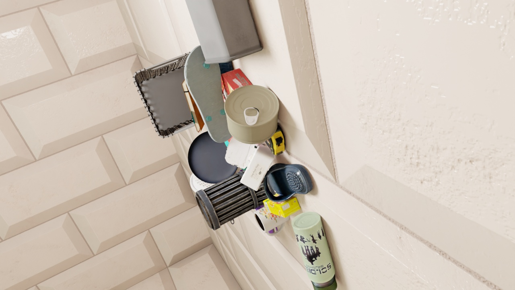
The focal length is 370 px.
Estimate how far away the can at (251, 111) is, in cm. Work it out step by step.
Edges: (252, 84), (252, 144)
True size parallel to the image plane ≈ 14.3 cm
Size in the image = 144 - 84 = 60 px
Depth = focal length * true size / size in the image = 370 * 14.3 / 60 = 88.2 cm
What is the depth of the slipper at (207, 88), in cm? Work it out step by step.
Edges: (199, 45), (215, 141)
True size parallel to the image plane ≈ 26.5 cm
Size in the image = sqrt((215 - 199)^2 + (141 - 45)^2) = 97 px
Depth = focal length * true size / size in the image = 370 * 26.5 / 97 = 101.1 cm
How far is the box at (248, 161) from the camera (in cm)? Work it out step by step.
Edges: (227, 147), (267, 170)
True size parallel to the image plane ≈ 12.9 cm
Size in the image = sqrt((267 - 227)^2 + (170 - 147)^2) = 46 px
Depth = focal length * true size / size in the image = 370 * 12.9 / 46 = 103.8 cm
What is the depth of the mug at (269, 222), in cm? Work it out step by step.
Edges: (254, 212), (283, 225)
True size parallel to the image plane ≈ 10.2 cm
Size in the image = sqrt((283 - 254)^2 + (225 - 212)^2) = 32 px
Depth = focal length * true size / size in the image = 370 * 10.2 / 32 = 117.9 cm
